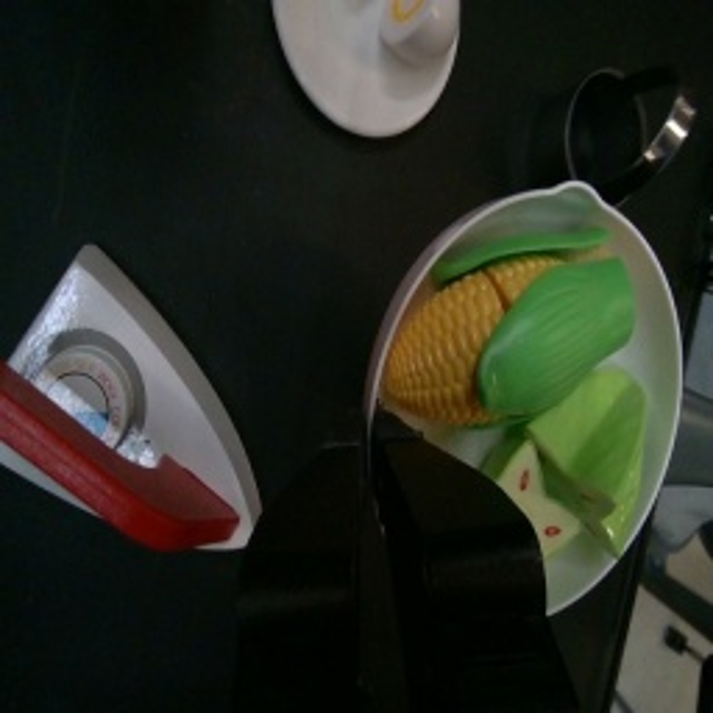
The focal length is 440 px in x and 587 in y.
Q: Is the spot at pixel [491, 586] nearer than 0.16 meters to the camera or not? (yes/no)
A: yes
Q: How far from the spot at pixel [491, 586] is the spot at pixel [441, 589]?
A: 0.008 meters
Q: depth from camera for the spot at pixel [441, 589]
A: 0.071 meters
